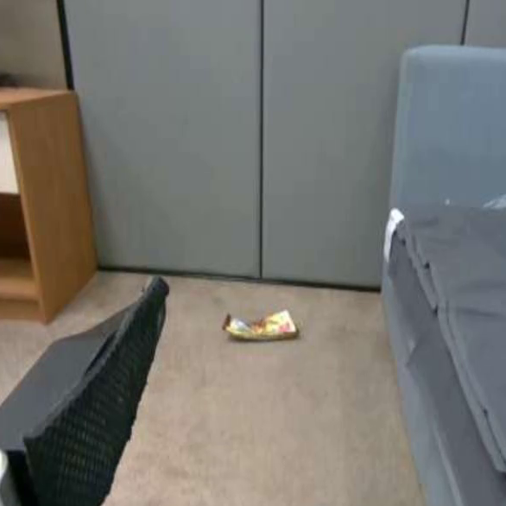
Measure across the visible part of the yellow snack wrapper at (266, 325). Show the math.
Real size ≈ 19.0 cm
Endpoints: (223, 329), (294, 324)
Apparent size = √((294 - 223)² + (329 - 324)²) = 71 px
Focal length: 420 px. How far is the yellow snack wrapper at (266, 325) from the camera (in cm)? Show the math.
Depth = focal length × real size / apparent size = 420 × 19.0 / 71 = 112.4 cm
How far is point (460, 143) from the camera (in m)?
1.06
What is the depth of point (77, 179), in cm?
125.9
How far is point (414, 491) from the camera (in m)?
0.75
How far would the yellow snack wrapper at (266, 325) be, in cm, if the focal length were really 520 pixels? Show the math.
Depth = focal length × real size / apparent size = 520 × 19.0 / 71 = 139.2 cm
